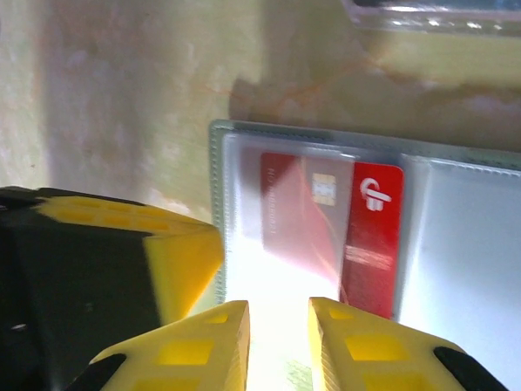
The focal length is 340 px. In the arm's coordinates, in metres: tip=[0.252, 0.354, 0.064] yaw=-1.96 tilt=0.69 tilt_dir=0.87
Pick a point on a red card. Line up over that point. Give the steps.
Red card: at (375, 234)
Going straight down, the gripper lands at: (346, 259)
Error right in the picture ≈ 0.011 m
Error up in the picture ≈ 0.013 m
Picture right, in the arm's axes = (cos(yaw), sin(yaw)) = (cos(-1.96), sin(-1.96)) = (-0.379, -0.925)
Picture up, in the arm's axes = (-sin(yaw), cos(yaw)) = (0.925, -0.379)
Move = error right × picture right + error up × picture up = 0.011 × (-0.379, -0.925) + 0.013 × (0.925, -0.379) = (0.008, -0.015) m
Target = tip + move = (0.252, 0.354) + (0.008, -0.015) = (0.260, 0.339) m
Distance to move = √(0.008² + (-0.015)²) = 0.017 m
Lined up already (within 0.02 m)? 0.017 < 0.02, so yes
